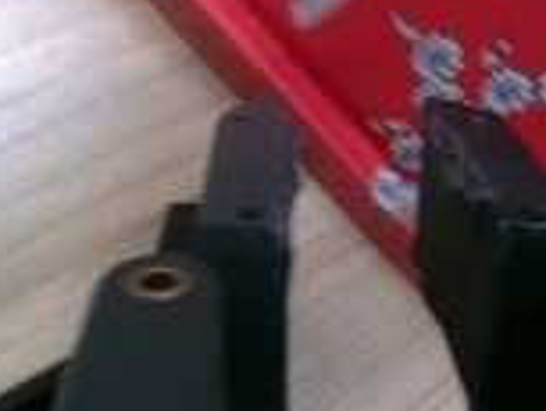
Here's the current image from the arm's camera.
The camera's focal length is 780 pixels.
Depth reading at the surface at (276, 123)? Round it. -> 9 centimeters
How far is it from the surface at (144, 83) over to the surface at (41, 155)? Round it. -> 2 centimeters
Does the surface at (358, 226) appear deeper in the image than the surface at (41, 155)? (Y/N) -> Y
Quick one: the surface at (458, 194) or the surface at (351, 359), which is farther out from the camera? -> the surface at (351, 359)
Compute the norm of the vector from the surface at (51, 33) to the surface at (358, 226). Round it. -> 6 centimeters
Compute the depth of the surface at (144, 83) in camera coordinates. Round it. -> 12 centimeters
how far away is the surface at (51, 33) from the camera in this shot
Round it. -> 12 centimeters
